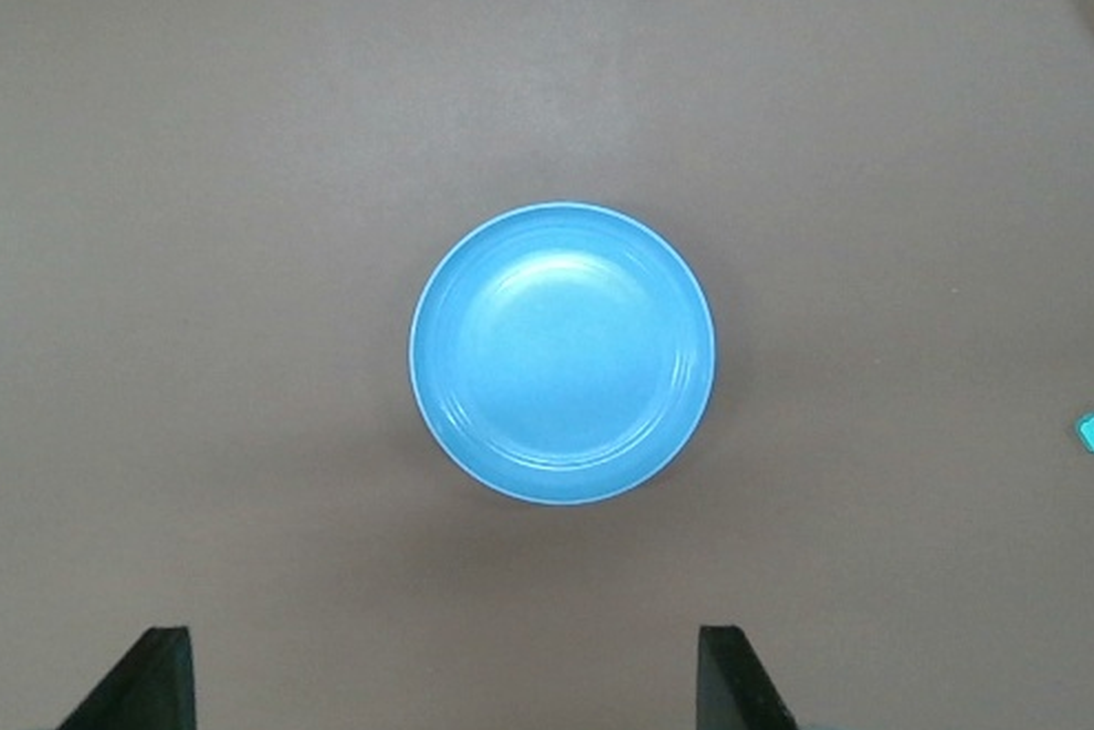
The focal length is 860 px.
Q1. Is the blue plate near <562, 328> small enough across to fit a 40 cm opening? (Y/N)
A1. Y

